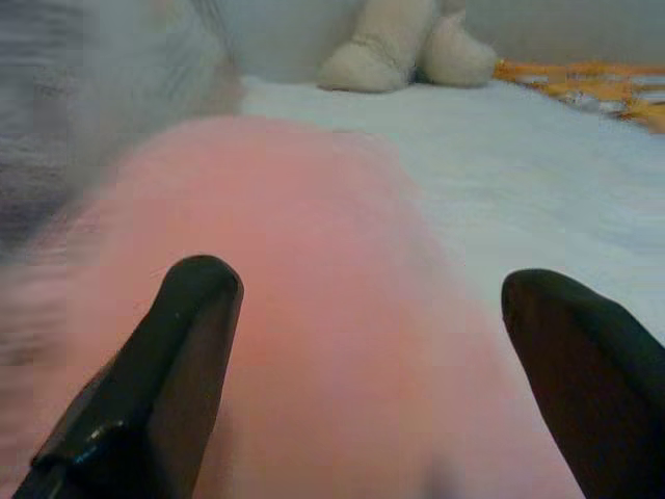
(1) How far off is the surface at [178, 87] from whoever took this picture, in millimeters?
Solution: 619 mm
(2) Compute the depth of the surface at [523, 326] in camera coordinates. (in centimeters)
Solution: 9.6 cm
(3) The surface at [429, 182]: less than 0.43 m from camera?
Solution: no
